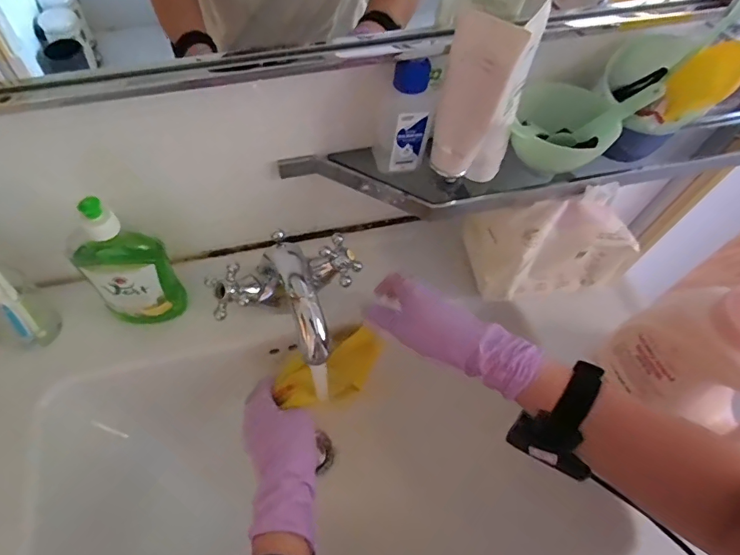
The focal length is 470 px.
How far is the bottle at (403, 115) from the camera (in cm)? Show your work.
Edges: (417, 59), (394, 172)
Physical span ≈ 11.3 cm
Span in the image = √((417 - 394)² + (172 - 59)²) = 115 px
Depth = focal length × physical span / span in the image = 470 × 11.3 / 115 = 46.2 cm
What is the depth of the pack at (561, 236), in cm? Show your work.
Edges: (470, 267), (628, 229)
Physical span ≈ 19.1 cm
Span in the image = √((628 - 470)² + (267 - 229)²) = 163 px
Depth = focal length × physical span / span in the image = 470 × 19.1 / 163 = 55.1 cm
